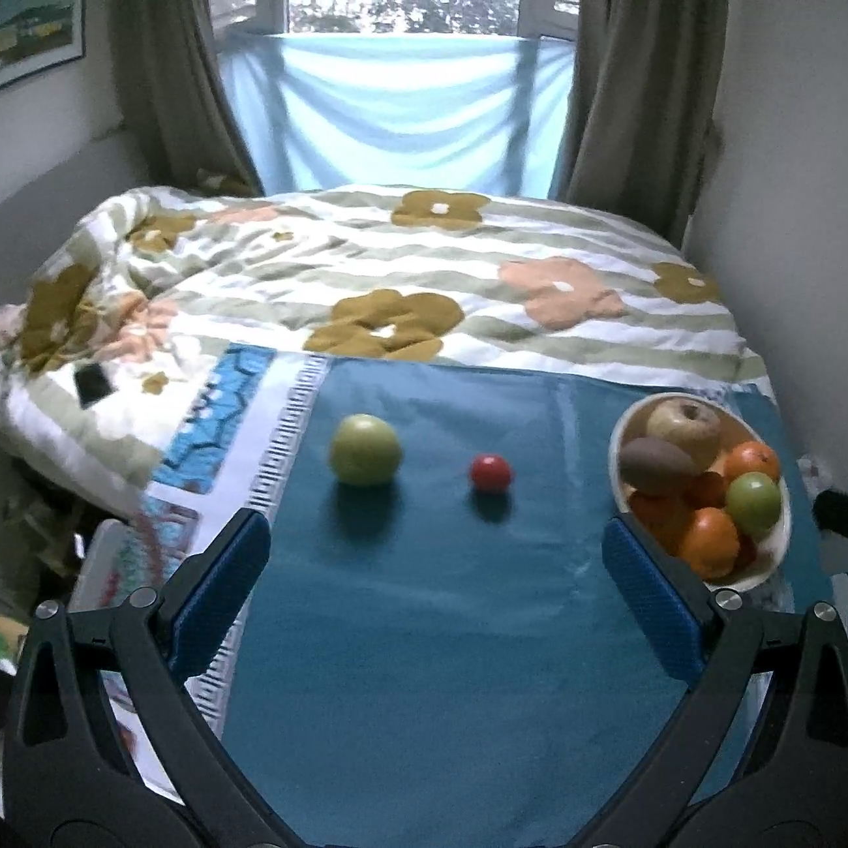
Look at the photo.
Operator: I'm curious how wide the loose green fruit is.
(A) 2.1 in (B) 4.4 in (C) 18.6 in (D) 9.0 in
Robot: A
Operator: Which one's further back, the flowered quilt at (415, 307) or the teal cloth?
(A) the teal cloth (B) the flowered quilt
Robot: B
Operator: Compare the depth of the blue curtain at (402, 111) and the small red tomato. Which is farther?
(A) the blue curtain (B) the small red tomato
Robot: A
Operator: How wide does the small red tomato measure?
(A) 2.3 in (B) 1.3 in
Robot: B
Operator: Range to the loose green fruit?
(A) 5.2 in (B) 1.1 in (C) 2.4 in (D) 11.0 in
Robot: D
